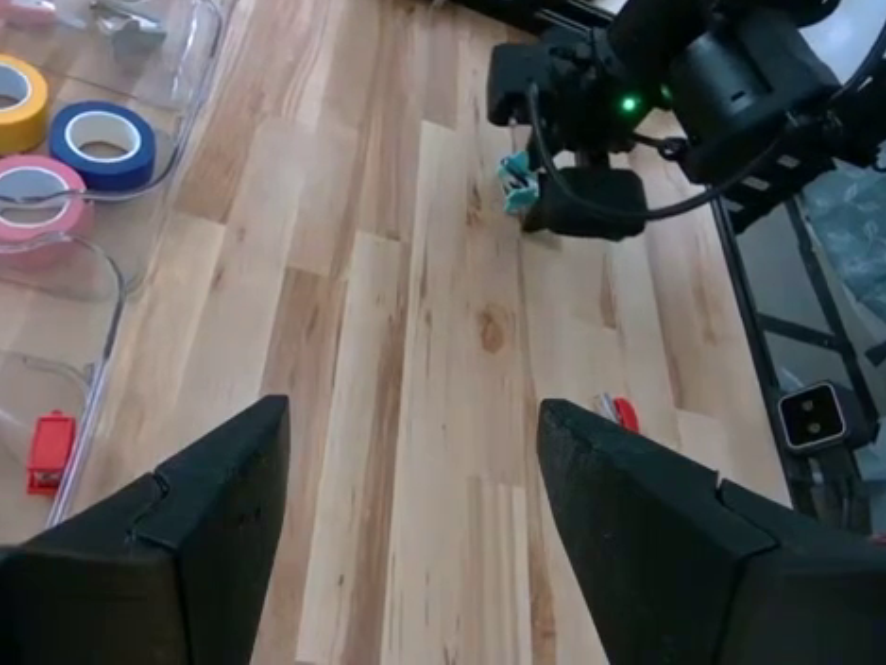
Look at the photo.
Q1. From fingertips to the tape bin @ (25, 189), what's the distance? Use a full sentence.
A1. The tape bin @ (25, 189) sits 334 mm from the gripper's fingertips.

